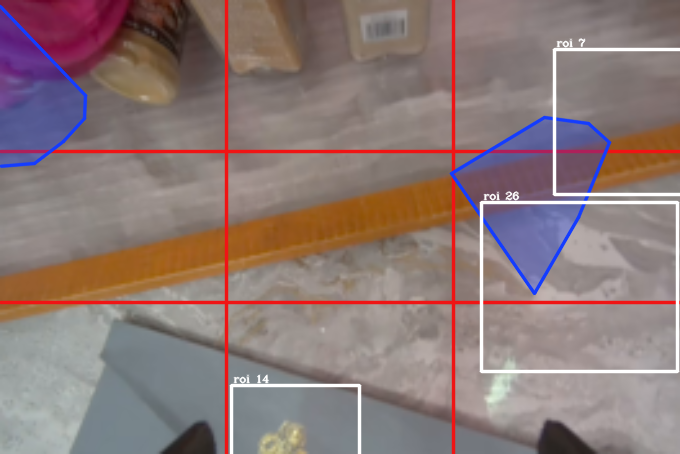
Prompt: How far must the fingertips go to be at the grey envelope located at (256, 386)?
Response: around 9.0 cm

